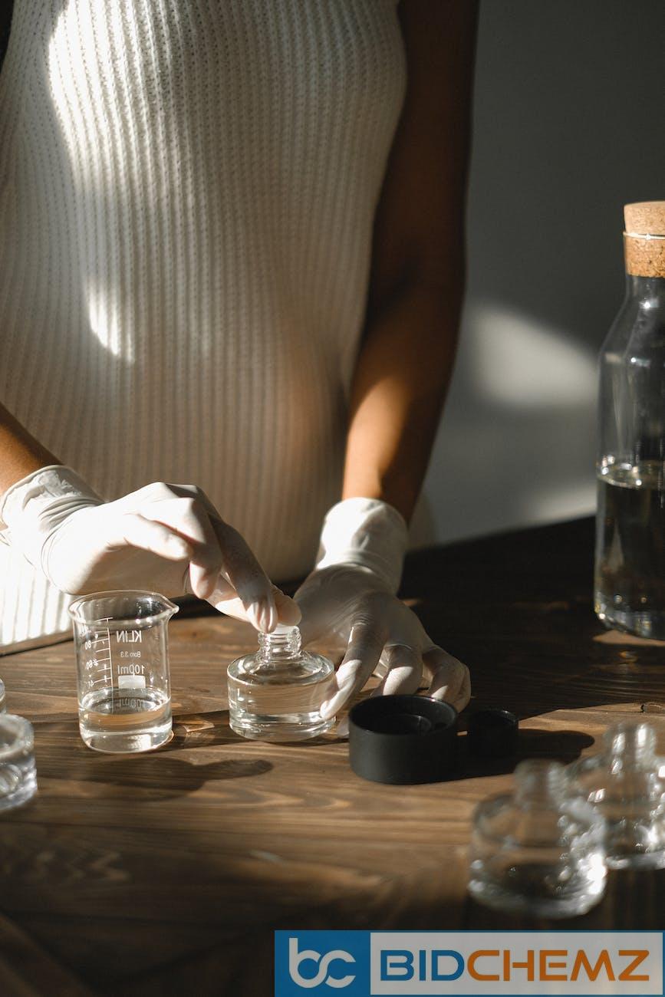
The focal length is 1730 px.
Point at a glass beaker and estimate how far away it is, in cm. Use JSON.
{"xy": [123, 670], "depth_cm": 78.4}
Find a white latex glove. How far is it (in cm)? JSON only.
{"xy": [371, 610], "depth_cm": 84.8}
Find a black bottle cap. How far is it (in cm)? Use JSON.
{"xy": [403, 738], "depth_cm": 72.2}
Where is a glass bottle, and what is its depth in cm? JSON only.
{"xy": [538, 847], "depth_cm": 66.0}
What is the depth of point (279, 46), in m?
0.995
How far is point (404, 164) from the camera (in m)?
1.091
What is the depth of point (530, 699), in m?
0.813
